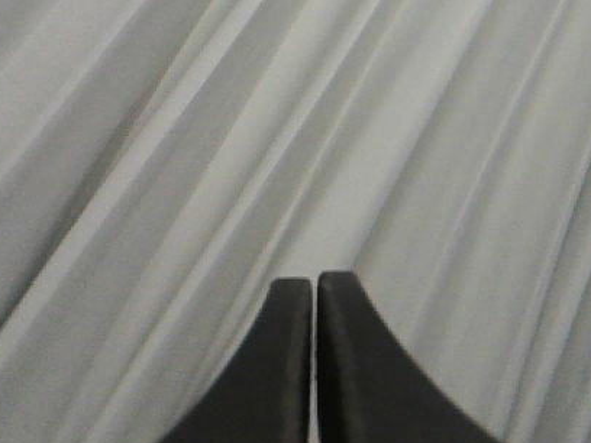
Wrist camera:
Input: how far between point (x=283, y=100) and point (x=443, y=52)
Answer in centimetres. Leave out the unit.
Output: 28.8
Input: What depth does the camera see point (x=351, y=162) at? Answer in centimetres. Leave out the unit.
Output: 101.8
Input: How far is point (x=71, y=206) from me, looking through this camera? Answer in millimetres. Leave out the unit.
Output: 797
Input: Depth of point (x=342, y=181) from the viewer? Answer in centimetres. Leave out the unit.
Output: 101.2
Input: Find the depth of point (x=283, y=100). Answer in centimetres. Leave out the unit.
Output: 95.1
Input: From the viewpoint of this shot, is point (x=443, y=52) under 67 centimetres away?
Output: No.
